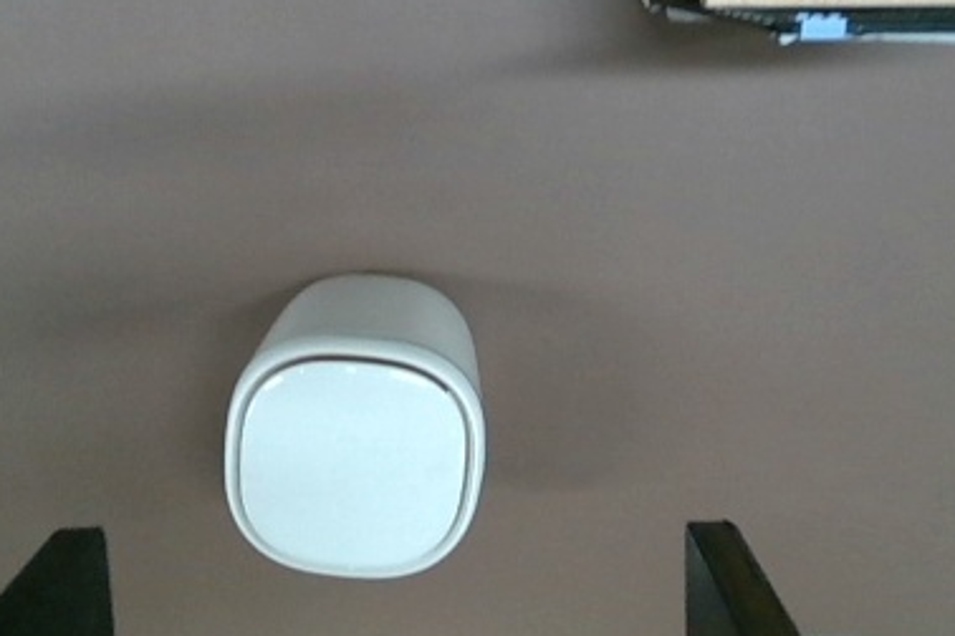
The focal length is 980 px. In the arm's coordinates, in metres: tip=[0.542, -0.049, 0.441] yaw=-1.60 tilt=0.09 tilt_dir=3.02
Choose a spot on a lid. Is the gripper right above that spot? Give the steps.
Lid: pixel (352, 463)
Going straight down, the gripper lands at: (461, 105)
Error right in the image ~ -0.057 m
Error up in the image ~ -0.164 m
Image right, in the arm's axes = (cos(yaw), sin(yaw)) = (cos(-1.60), sin(-1.60)) = (-0.029, -1.000)
Image up, in the arm's axes = (-sin(yaw), cos(yaw)) = (1.000, -0.029)
Move = error right * image right + error up * image up = -0.057 * (-0.029, -1.000) + (-0.164) * (1.000, -0.029) = (-0.162, 0.062) m
New position = tip + move = (0.542, -0.049) + (-0.162, 0.062) = (0.380, 0.013) m
Length of the move = sqrt((-0.162)**2 + 0.062**2) = 0.173 m
Lined up (within 0.02 m)? 0.173 >= 0.02, so no
